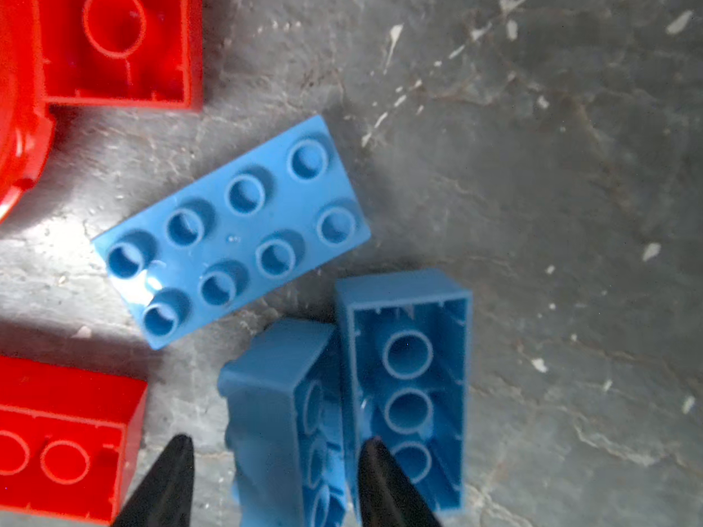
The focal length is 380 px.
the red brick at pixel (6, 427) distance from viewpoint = 0.088m.
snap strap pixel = Not found.
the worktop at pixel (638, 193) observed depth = 0.133m.
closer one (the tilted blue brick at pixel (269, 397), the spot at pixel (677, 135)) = The tilted blue brick at pixel (269, 397).
